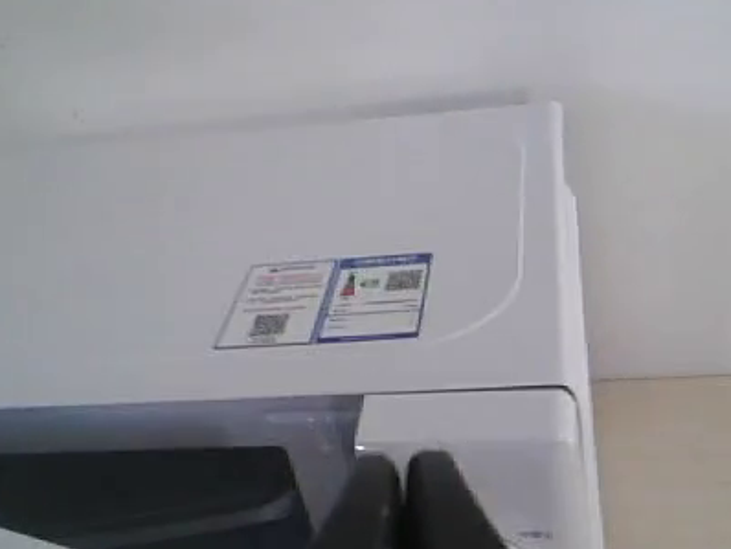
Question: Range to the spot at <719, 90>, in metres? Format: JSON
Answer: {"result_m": 0.567}

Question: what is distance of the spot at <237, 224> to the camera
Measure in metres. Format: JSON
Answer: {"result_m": 0.499}

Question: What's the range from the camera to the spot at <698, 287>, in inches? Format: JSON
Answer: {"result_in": 25.7}

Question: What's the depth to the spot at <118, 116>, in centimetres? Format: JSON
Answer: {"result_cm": 65.6}

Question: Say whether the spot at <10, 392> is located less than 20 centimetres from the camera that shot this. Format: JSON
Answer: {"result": false}

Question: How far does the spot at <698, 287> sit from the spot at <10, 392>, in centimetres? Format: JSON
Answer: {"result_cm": 47.0}

